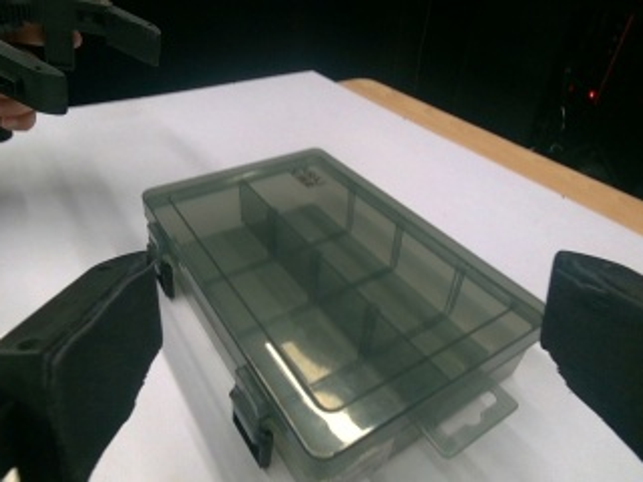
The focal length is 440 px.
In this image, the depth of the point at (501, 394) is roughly 18 centimetres.
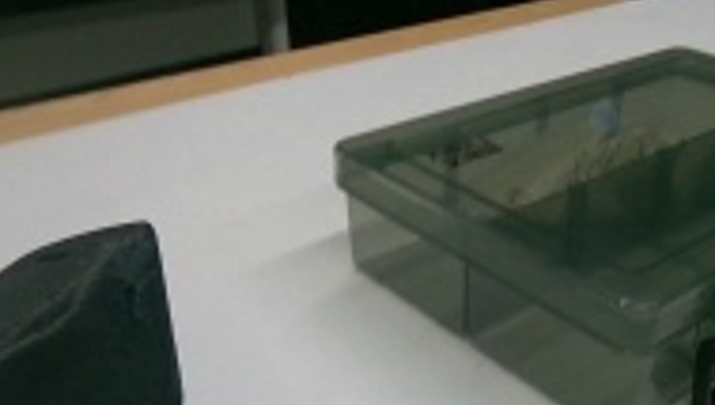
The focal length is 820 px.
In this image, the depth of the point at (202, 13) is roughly 207 centimetres.
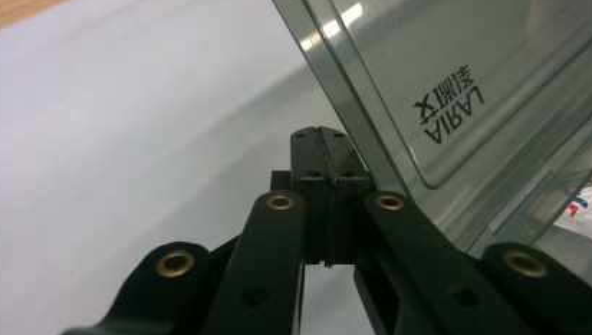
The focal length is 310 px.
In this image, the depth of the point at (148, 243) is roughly 12 centimetres.
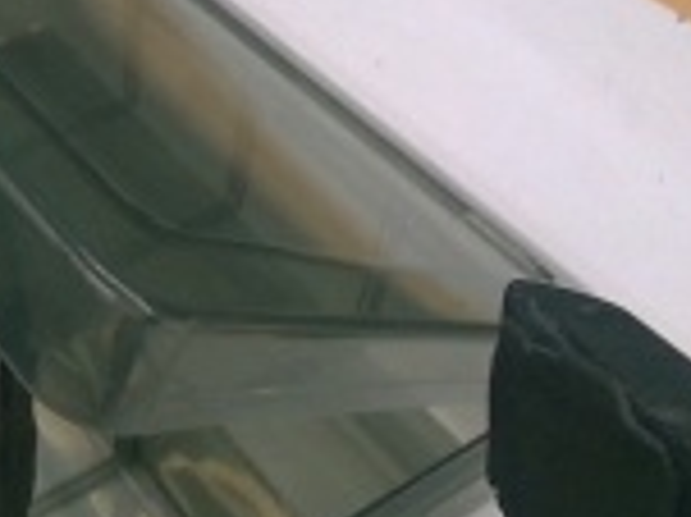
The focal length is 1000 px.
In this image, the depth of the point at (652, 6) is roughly 37 centimetres.
